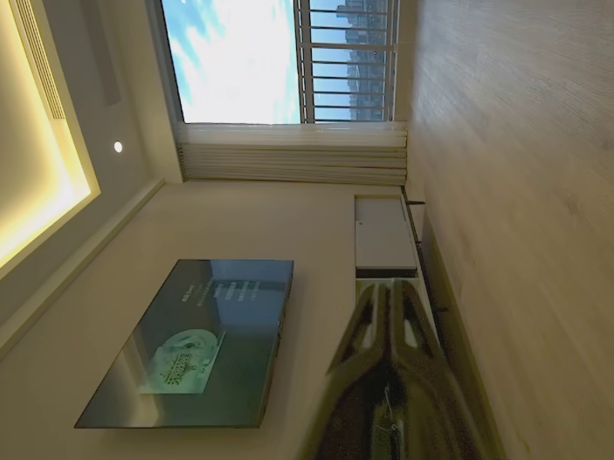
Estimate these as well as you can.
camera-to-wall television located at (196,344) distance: 2.2 metres
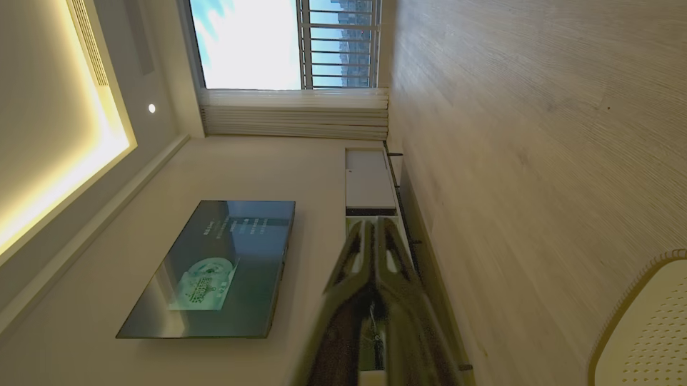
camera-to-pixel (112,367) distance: 1.8 metres
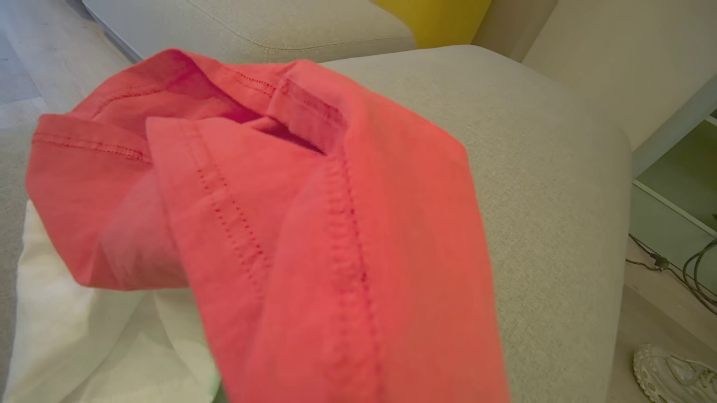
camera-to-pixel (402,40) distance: 0.7 metres
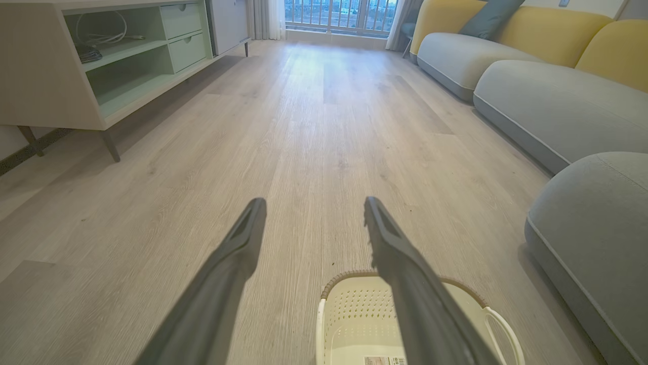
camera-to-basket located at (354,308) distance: 0.5 metres
